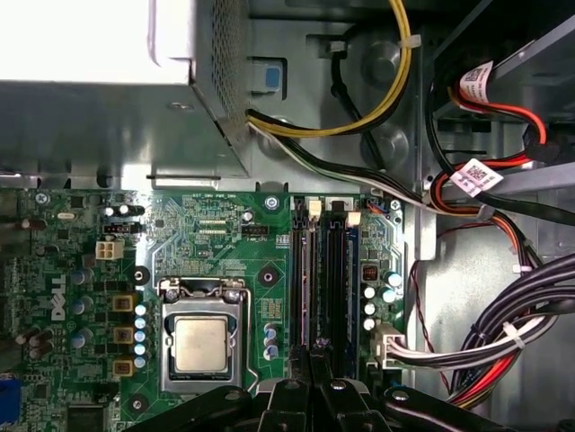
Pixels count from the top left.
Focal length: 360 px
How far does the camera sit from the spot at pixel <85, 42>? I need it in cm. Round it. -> The range from the camera to the spot at pixel <85, 42> is 7 cm.
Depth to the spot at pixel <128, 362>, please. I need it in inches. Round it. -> From where the picture was taken, the spot at pixel <128, 362> is about 8 in away.
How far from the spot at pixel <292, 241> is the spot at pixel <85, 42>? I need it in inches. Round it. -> As the crow flies, the spot at pixel <85, 42> to the spot at pixel <292, 241> is 6 in.
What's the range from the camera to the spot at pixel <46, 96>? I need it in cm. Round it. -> The distance between the lens and the spot at pixel <46, 96> is 7 cm.
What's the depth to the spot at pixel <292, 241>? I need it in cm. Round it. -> The spot at pixel <292, 241> is at a depth of 21 cm.
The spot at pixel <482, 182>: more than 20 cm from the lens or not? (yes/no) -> no
